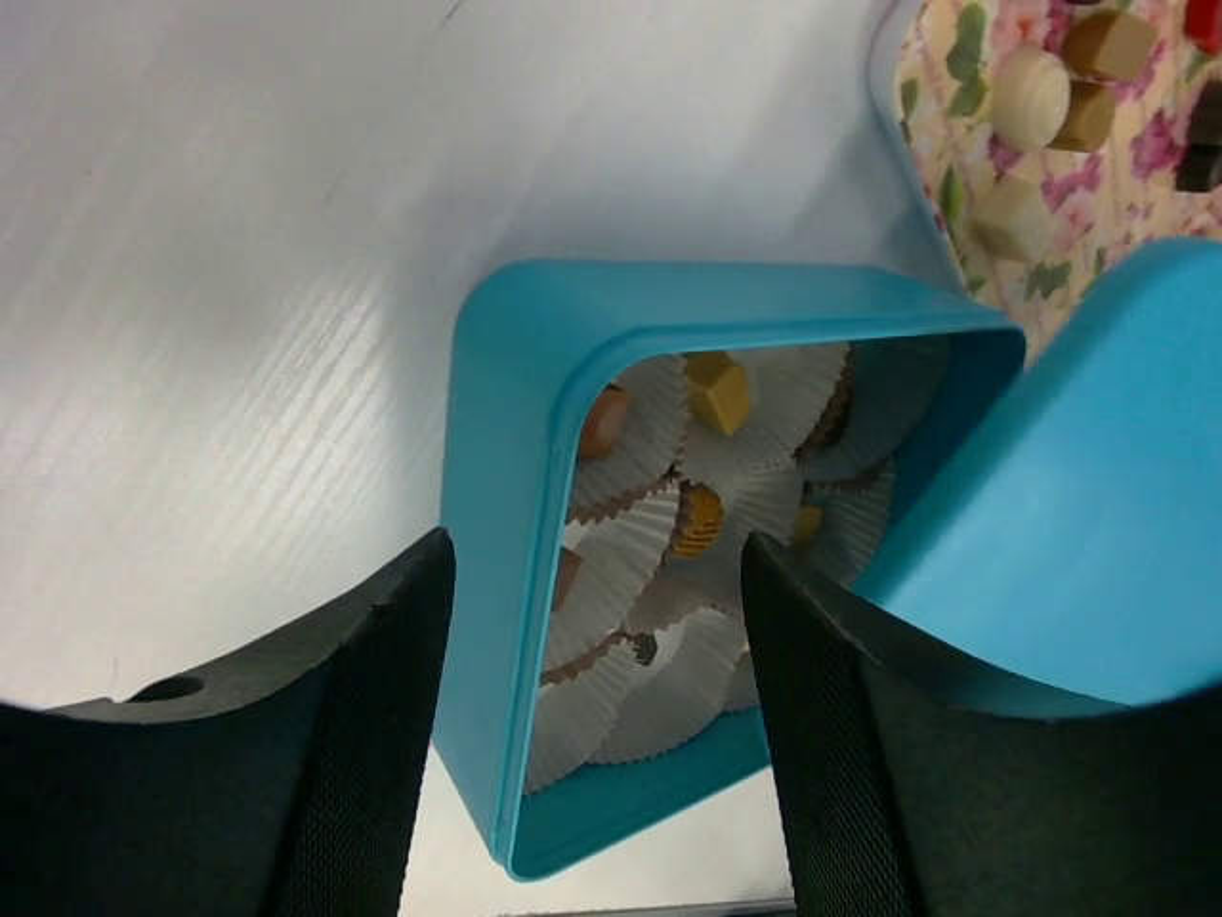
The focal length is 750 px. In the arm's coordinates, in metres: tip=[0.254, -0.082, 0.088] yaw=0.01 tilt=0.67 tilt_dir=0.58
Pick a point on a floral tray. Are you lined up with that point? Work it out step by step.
Floral tray: at (1114, 199)
Going straight down, the gripper lands at: (532, 496)
Offset right in the image ≈ 0.327 m
Offset up in the image ≈ 0.025 m
Image right, in the arm's axes = (cos(yaw), sin(yaw)) = (cos(0.01), sin(0.01)) = (1.000, 0.010)
Image up, in the arm's axes = (-sin(yaw), cos(yaw)) = (-0.010, 1.000)
Move = offset right * image right + offset up * image up = 0.327 * (1.000, 0.010) + 0.025 * (-0.010, 1.000) = (0.327, 0.028) m
Goal = tip + move = (0.254, -0.082) + (0.327, 0.028) = (0.581, -0.054) m
Distance to move = sqrt(0.327^2 + 0.028^2) = 0.328 m
Lined up (within 0.02 m)? 0.328 >= 0.02, so no
